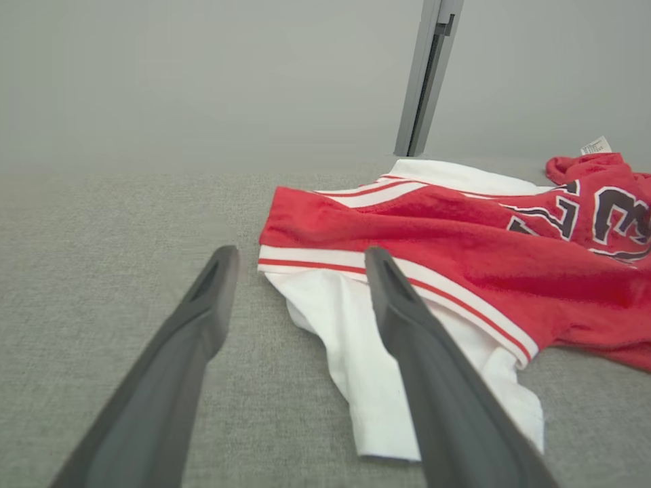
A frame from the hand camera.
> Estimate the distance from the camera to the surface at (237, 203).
11.4 inches.
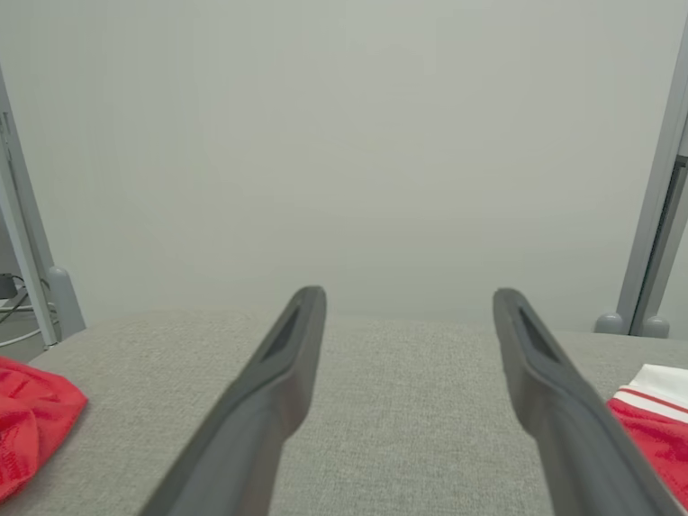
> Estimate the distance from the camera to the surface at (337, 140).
25.9 inches.
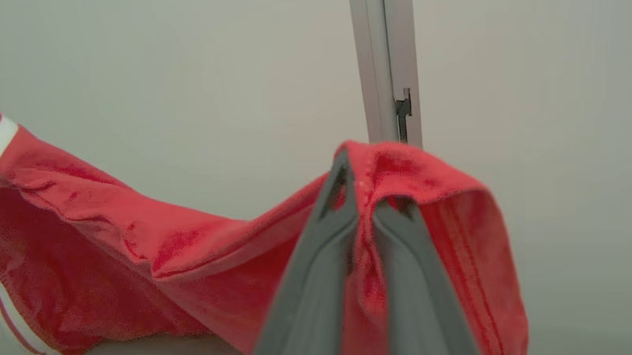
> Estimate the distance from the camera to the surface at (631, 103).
13.4 inches.
